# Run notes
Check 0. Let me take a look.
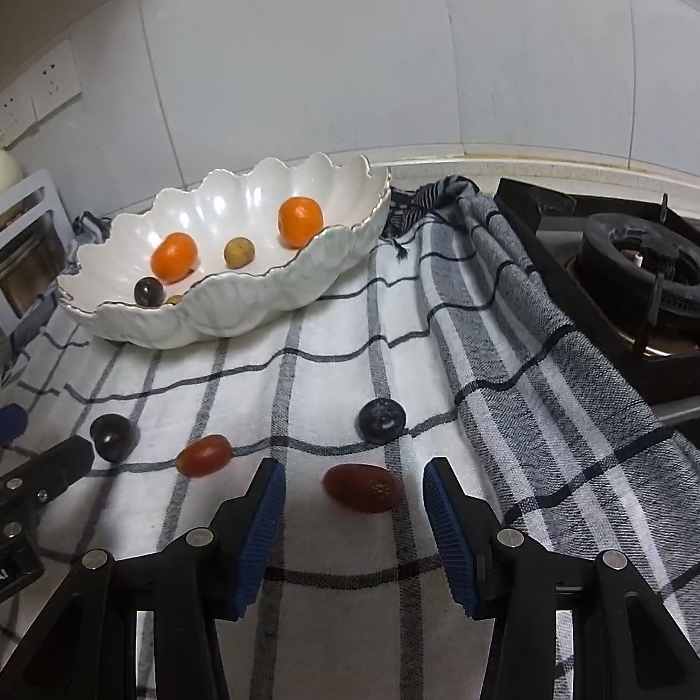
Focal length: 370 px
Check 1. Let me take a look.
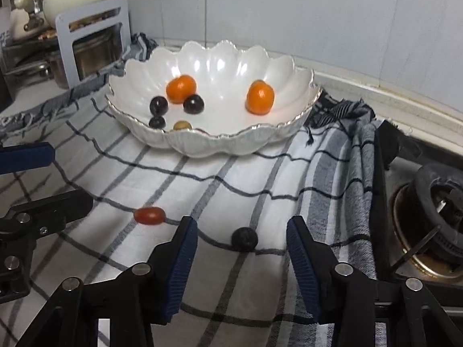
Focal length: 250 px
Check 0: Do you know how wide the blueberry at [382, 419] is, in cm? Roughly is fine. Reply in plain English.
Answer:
2 centimetres wide.
